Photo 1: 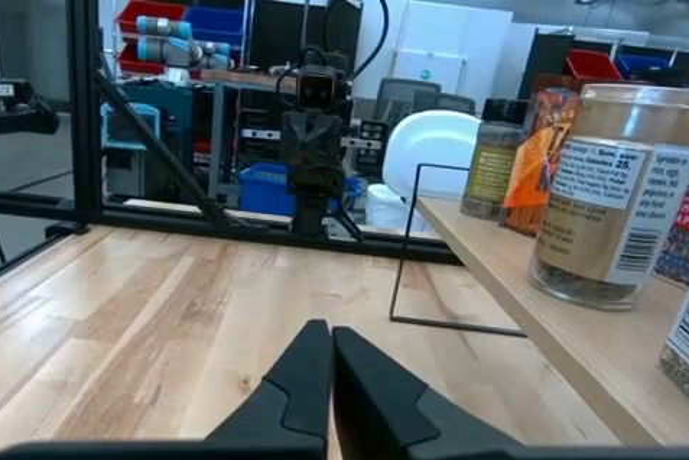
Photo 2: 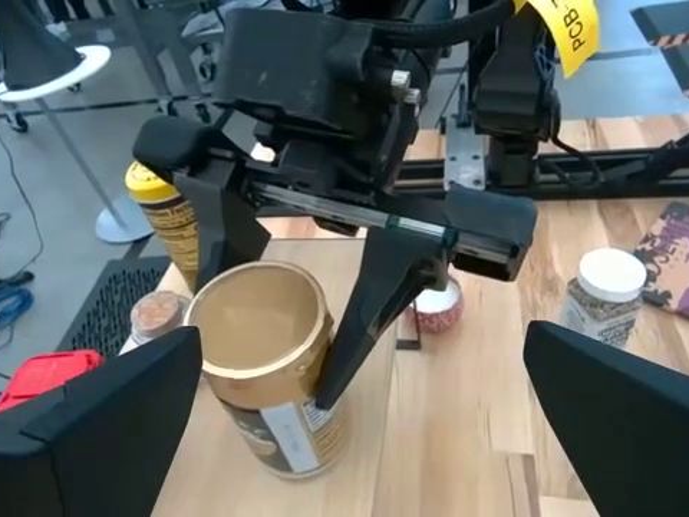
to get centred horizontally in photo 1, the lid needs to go left.
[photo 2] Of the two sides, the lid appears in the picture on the right.
